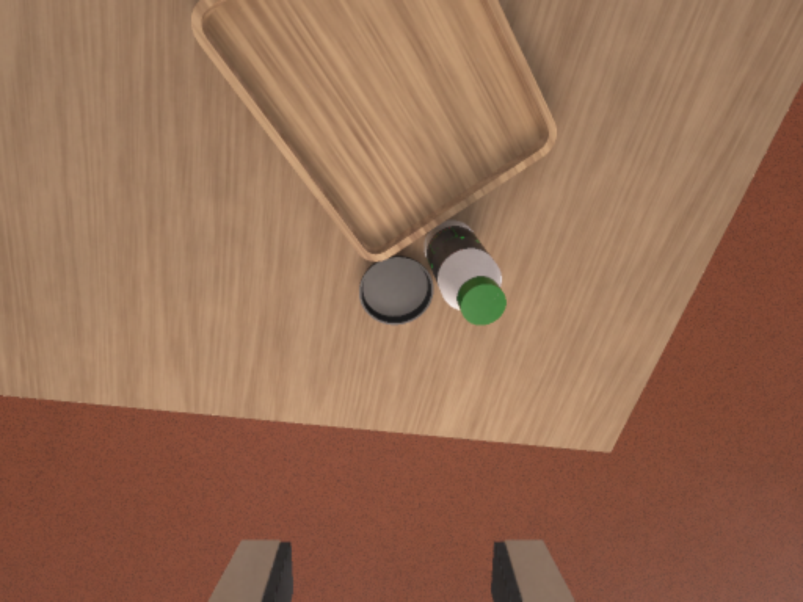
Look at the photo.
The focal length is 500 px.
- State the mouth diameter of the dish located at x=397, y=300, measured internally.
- 2 inches
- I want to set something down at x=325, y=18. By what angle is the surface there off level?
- 0 degrees
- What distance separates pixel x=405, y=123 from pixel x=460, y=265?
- 5 inches
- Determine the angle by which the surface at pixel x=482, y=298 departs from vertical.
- 90 degrees
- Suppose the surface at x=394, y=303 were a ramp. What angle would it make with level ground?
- 0 degrees
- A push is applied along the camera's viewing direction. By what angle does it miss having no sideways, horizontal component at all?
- 27 degrees
